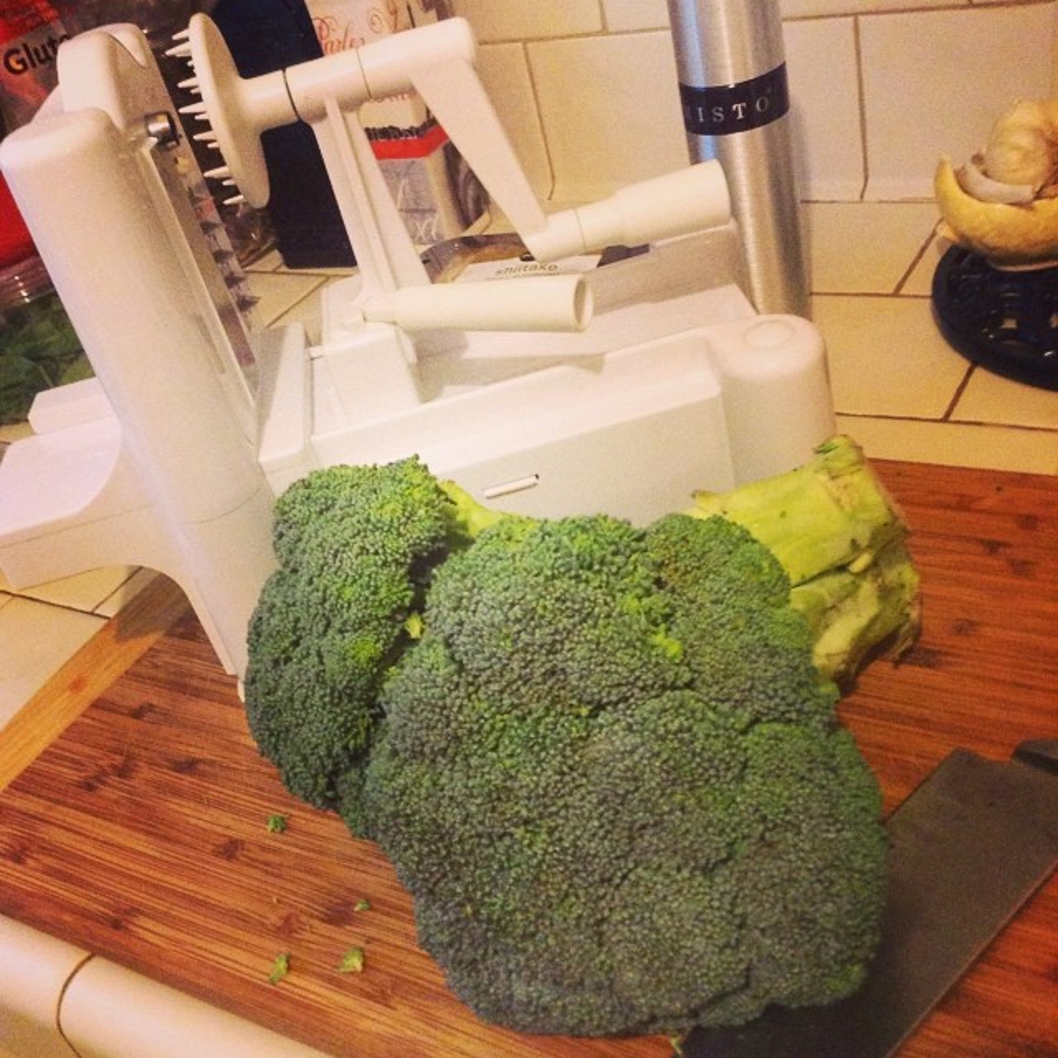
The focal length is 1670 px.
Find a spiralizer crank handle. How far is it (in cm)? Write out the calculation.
Pixel: (488, 305)
Edge pixels: (361, 308), (590, 301)
Size in the image = √((590 − 361)² + (308 − 301)²) = 229 px
True size ≈ 7.3 cm
Depth = focal length × true size ÷ size in the image = 1670 × 7.3 ÷ 229 = 53.2 cm
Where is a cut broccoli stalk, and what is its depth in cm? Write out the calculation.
Pixel: (834, 552)
Edge pixels: (786, 473), (895, 652)
Size in the image = √((895 − 786)² + (652 − 473)²) = 210 px
True size ≈ 6.4 cm
Depth = focal length × true size ÷ size in the image = 1670 × 6.4 ÷ 210 = 50.9 cm
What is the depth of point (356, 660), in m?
0.482
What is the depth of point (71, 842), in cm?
56.4
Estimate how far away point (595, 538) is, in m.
0.482
